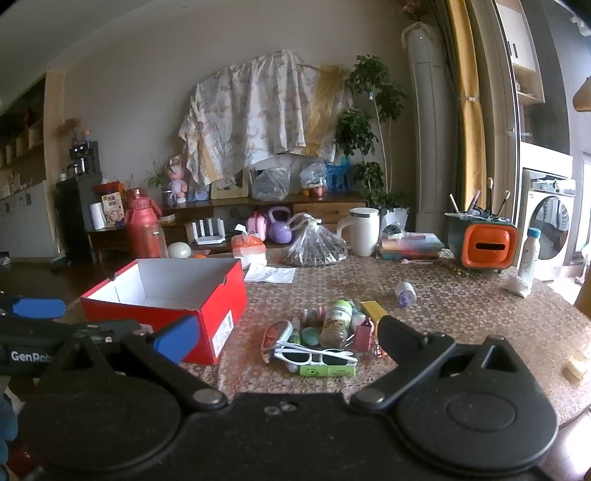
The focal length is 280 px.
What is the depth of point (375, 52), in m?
1.60
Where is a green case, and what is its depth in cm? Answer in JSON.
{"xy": [327, 370], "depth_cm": 36.8}
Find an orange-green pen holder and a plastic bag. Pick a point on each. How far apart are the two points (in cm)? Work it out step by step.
Orange-green pen holder: at (484, 244), depth ≈ 60.6 cm
Plastic bag: at (314, 248), depth ≈ 78.2 cm
Difference in the image plane ≈ 45.1 cm
Depth difference = 78.2 - 60.6 = 17.6 cm
Straight-line distance = sqrt(difference in the image plane^2 + depth difference^2) = sqrt(45.1^2 + 17.6^2) = 48.4 cm
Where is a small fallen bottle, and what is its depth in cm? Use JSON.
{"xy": [405, 294], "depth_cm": 52.2}
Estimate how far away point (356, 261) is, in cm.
78.7
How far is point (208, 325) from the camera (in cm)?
39.0
